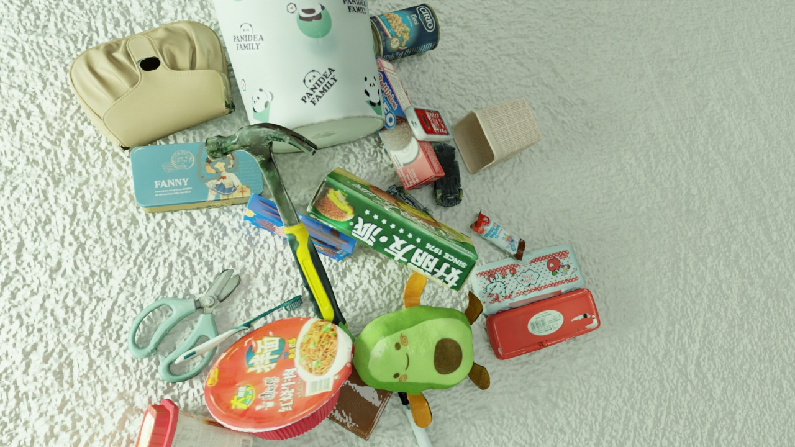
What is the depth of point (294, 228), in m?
0.740
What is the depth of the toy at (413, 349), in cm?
82.0
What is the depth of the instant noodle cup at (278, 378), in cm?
73.9
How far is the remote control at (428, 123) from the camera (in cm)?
90.0
